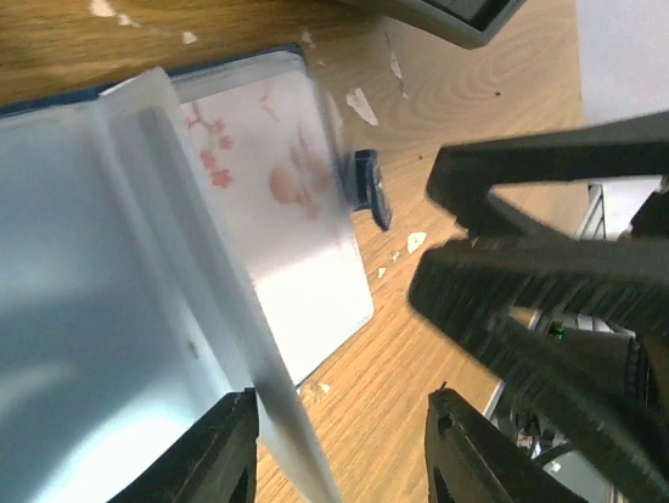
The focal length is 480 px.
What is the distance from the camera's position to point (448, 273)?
0.267 ft

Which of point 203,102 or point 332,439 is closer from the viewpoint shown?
point 203,102

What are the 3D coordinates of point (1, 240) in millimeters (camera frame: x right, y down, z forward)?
(-66, -2, 93)

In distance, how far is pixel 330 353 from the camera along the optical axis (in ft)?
0.583

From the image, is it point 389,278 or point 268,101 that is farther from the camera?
point 389,278

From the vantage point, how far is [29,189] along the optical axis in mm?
98

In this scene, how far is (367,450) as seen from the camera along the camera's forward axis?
20.2cm

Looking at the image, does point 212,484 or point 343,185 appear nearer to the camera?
point 212,484

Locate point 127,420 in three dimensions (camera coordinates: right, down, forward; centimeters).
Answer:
(-4.9, 4.0, 11.2)

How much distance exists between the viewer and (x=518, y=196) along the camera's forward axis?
1.145 feet

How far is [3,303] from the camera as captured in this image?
9.3 centimetres

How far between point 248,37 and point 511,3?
0.116 m

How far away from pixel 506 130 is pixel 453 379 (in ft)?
0.566

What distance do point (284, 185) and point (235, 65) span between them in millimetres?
36

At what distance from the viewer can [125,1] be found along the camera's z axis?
0.371ft

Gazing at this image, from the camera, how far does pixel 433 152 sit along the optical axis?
0.791 ft

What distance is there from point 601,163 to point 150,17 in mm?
113

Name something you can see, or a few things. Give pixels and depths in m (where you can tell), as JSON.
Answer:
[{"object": "clear sleeve page", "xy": [207, 294]}, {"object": "pink-print card", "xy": [297, 184], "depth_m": 0.150}]
